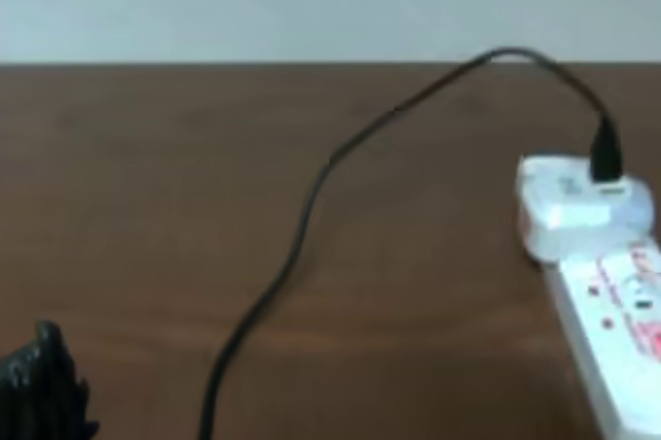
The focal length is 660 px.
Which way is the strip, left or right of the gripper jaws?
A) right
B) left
A) right

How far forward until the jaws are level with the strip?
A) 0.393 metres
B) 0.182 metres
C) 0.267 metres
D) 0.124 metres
B) 0.182 metres

